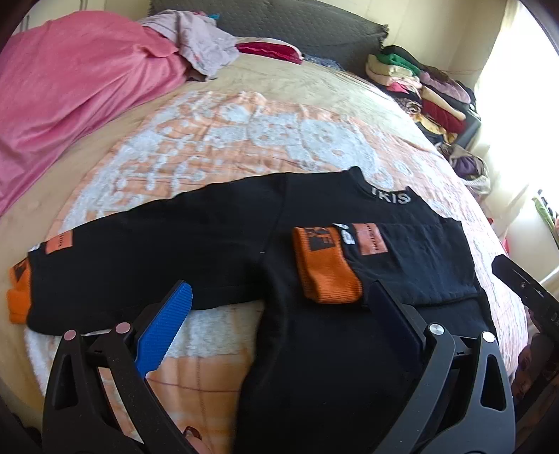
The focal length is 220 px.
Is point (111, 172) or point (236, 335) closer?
point (236, 335)

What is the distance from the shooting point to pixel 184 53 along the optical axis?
465mm

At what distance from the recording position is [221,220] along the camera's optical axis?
0.220 m

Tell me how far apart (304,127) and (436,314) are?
43.3 centimetres

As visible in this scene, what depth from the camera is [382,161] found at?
1.452 ft

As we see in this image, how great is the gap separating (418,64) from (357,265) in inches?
75.89

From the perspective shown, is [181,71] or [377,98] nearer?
[181,71]

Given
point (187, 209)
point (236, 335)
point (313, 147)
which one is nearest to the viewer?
point (236, 335)

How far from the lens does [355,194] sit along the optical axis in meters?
0.310

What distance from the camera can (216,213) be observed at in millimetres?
224

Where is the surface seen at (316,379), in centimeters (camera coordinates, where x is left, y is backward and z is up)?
(-3.0, -14.2, -12.2)

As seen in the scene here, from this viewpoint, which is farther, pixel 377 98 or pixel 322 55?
pixel 322 55

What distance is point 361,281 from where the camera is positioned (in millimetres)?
198

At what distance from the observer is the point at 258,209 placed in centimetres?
24.1

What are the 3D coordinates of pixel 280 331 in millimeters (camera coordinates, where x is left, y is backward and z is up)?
(-1, -155, -80)

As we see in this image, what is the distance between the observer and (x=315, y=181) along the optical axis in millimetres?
294

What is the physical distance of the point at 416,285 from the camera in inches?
9.10

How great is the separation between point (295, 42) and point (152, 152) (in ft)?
5.902

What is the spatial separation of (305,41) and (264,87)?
52.75 inches

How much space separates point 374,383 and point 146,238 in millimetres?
259

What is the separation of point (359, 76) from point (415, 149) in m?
1.406

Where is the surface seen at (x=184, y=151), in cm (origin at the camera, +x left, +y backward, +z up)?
(14.7, -30.0, 11.7)

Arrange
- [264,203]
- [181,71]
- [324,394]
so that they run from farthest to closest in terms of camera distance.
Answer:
[181,71], [264,203], [324,394]
